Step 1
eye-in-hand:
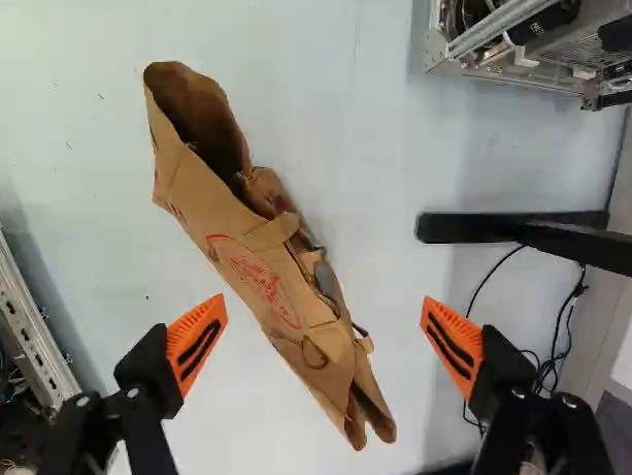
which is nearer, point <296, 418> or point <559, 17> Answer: Point <559, 17>
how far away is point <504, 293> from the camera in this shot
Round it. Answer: 25 inches
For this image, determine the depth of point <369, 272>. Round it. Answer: 21 inches
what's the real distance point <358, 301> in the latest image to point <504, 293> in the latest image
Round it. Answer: 16 inches
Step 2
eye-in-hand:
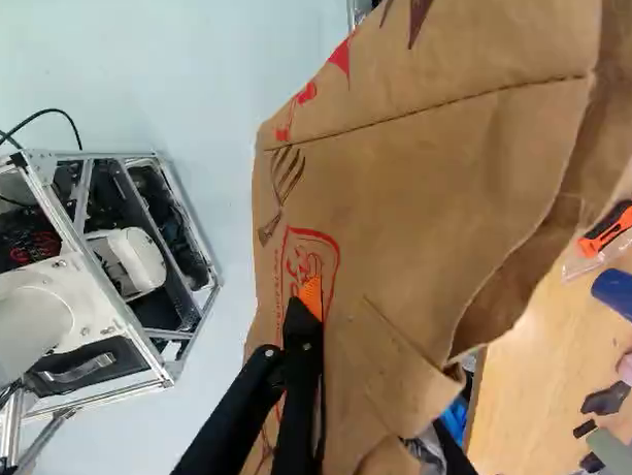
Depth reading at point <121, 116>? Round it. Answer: 33 inches
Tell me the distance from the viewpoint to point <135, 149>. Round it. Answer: 35 inches
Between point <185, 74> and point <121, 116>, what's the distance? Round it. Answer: 10 inches
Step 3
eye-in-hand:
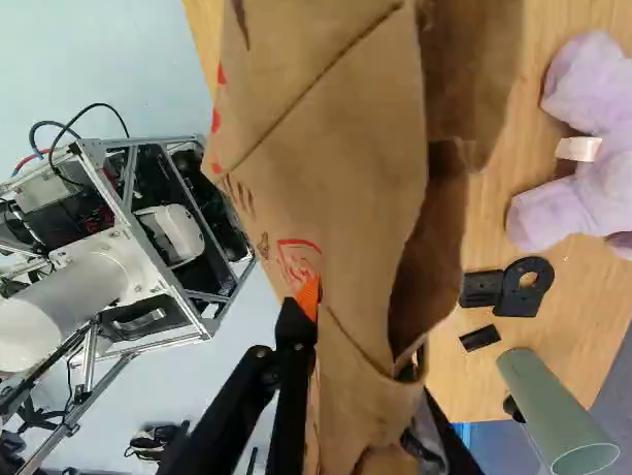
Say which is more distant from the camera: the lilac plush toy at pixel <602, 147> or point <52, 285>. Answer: Point <52, 285>
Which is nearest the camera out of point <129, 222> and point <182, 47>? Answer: Point <129, 222>
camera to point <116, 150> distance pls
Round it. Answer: 24 inches
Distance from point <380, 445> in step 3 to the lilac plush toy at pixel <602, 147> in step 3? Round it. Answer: 13 inches
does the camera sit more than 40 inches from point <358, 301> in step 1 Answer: No
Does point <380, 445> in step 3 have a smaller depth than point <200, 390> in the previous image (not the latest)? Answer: Yes
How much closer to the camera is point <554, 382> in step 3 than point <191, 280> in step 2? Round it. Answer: 23 inches
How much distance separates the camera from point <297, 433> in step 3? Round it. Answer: 3 inches
